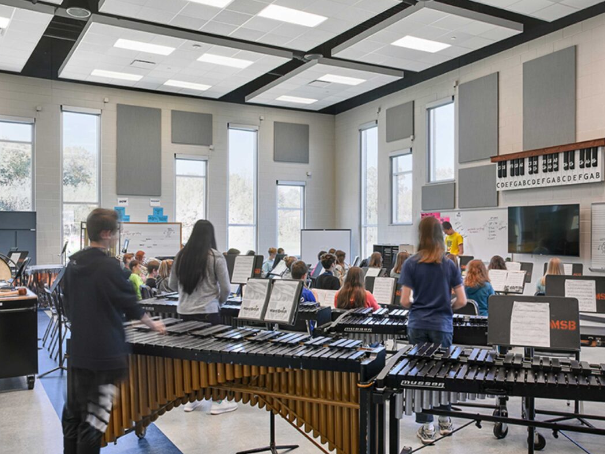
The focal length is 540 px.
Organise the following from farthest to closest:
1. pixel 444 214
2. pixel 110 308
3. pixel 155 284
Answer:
1. pixel 444 214
2. pixel 155 284
3. pixel 110 308

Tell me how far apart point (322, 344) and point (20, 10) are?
7963 mm

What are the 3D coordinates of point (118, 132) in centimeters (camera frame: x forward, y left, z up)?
(1303, 452, 232)

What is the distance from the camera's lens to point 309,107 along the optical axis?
15201mm

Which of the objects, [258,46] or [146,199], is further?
[146,199]

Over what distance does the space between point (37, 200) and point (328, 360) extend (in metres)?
11.2

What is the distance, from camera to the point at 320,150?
1596cm

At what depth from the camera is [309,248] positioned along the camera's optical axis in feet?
49.1

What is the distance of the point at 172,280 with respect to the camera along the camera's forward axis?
4.30 metres

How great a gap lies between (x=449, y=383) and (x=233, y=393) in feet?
4.03

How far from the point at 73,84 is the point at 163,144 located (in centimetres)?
253

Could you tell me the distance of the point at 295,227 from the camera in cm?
1559

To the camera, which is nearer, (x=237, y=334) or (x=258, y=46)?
(x=237, y=334)

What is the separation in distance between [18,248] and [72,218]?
148cm

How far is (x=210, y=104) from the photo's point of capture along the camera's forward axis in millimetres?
14268

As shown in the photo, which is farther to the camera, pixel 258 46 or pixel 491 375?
pixel 258 46

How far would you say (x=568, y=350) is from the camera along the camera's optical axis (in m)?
3.27

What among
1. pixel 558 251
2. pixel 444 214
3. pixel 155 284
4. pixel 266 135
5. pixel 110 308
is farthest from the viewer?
pixel 266 135

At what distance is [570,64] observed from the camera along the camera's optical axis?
9697 millimetres

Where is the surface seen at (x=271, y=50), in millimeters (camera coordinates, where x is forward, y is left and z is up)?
(10498, 612, 3422)

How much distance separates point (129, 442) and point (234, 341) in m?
1.34

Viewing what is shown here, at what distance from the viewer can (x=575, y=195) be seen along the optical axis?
968cm

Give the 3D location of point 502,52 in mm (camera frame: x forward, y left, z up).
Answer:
(10943, -3936, 3448)
